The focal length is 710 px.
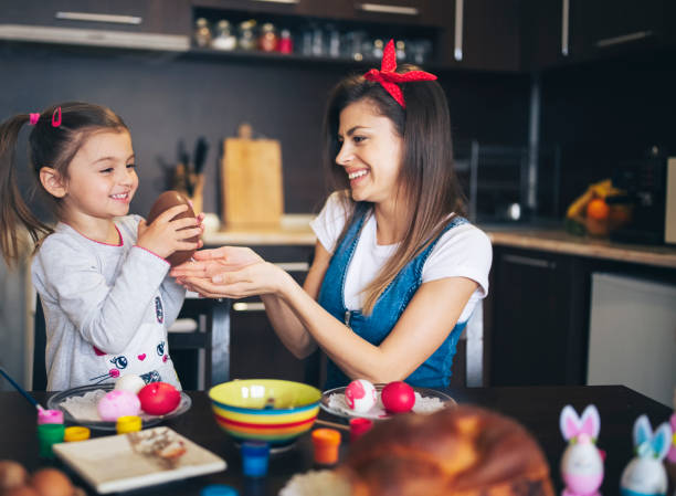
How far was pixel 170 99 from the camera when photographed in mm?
3312

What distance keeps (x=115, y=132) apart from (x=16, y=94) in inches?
77.7

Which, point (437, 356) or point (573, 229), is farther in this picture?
point (573, 229)

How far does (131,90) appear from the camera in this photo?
325 cm

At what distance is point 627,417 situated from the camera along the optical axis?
41.6 inches

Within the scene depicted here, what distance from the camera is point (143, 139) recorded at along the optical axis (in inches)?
129

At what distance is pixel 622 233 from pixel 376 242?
1.38m

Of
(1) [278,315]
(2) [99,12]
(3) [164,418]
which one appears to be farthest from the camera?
(2) [99,12]

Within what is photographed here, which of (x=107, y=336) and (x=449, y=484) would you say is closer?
(x=449, y=484)

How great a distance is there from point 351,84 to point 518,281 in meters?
1.63

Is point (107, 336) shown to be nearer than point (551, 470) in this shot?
No

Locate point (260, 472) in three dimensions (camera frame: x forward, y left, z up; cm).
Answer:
(80, 9, -25)

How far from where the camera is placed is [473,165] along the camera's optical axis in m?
3.39

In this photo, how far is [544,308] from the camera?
285cm

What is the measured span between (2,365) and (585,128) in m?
2.79

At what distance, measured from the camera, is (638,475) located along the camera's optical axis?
28.6 inches

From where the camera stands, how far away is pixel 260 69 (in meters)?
3.40

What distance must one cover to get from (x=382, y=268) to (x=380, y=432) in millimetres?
961

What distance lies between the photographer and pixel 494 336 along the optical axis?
3176 mm

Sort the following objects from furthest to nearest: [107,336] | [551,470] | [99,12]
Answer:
[99,12], [107,336], [551,470]

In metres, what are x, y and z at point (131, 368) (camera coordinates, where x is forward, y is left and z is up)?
(1.36, 0.40, -0.23)

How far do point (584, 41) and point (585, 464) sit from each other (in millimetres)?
2688

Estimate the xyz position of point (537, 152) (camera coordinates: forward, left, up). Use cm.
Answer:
(368, -104, 49)
